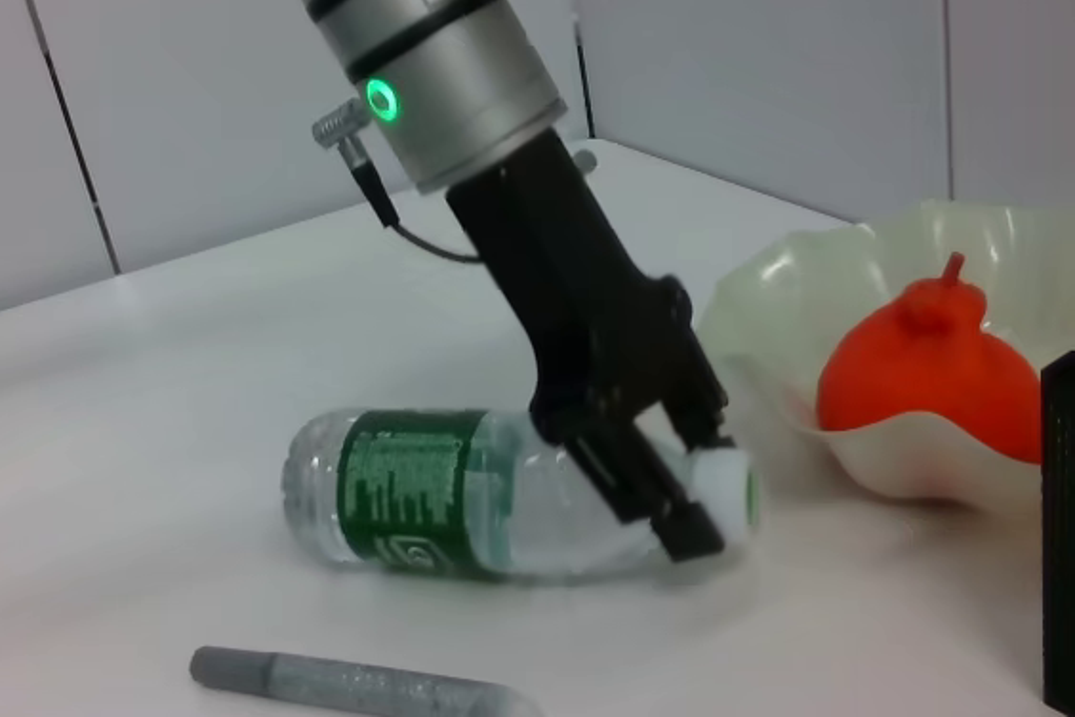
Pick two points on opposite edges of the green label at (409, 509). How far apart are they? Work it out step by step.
Real size ≈ 5.7 cm
Opposite edges: (409, 569), (411, 412)
Size in the image = √((411 - 409)² + (569 - 412)²) = 157 px
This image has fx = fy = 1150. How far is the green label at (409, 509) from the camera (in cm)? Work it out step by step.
Distance = focal length · real size / size in the image = 1150 · 5.7 / 157 = 41.8 cm
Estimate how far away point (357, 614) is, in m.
0.432
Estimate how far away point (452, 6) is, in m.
0.338
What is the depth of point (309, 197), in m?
0.906
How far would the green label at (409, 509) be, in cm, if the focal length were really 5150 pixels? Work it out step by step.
Distance = focal length · real size / size in the image = 5150 · 5.7 / 157 = 187.0 cm
